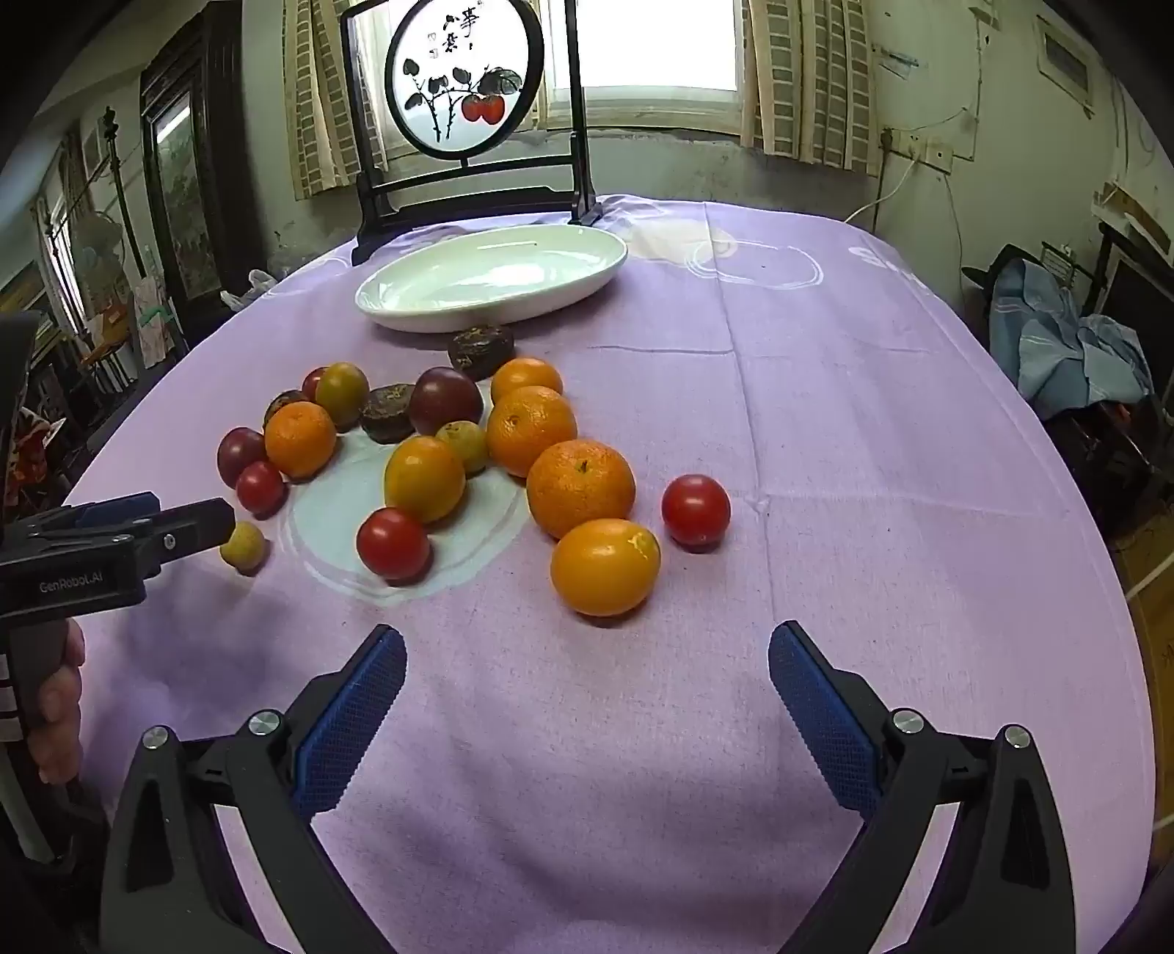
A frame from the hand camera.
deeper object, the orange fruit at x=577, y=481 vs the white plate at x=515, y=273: The white plate
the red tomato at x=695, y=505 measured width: 2.8 cm
